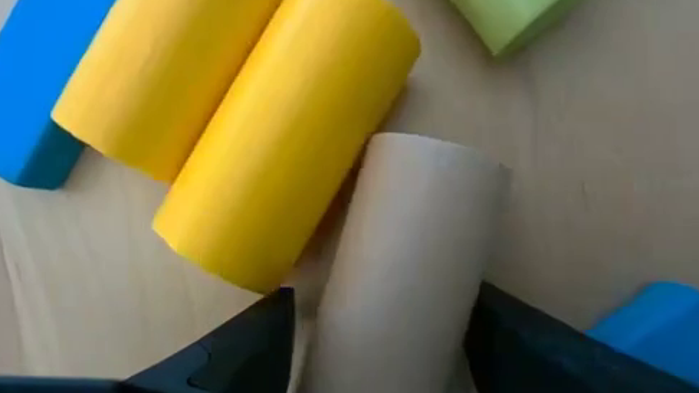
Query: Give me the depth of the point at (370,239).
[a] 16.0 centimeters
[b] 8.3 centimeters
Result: b
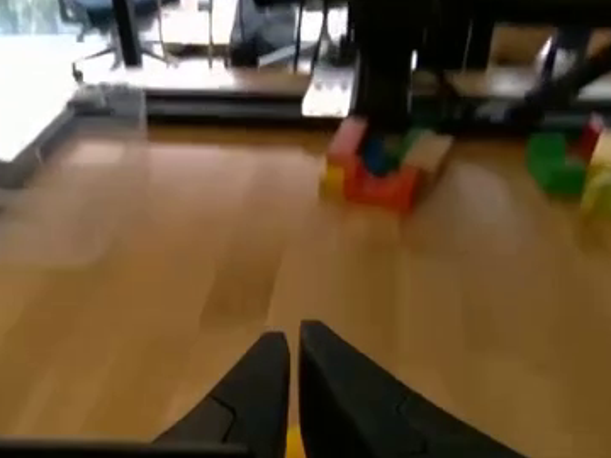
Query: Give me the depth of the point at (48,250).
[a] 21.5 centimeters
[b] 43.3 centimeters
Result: b
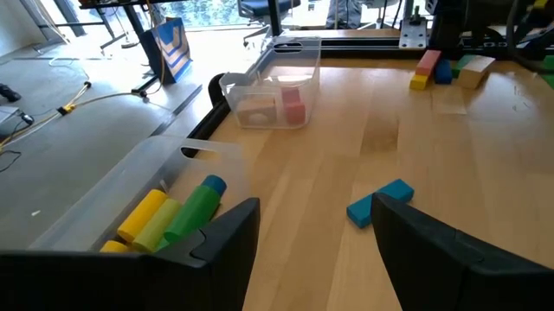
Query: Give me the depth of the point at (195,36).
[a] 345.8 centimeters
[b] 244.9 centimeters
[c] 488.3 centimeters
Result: a
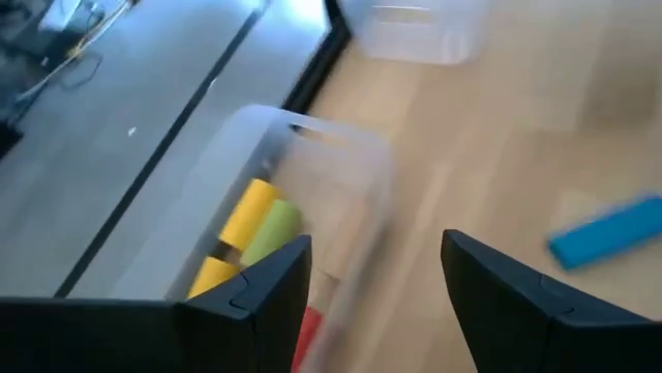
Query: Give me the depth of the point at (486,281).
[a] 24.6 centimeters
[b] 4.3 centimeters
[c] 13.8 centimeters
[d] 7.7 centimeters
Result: d
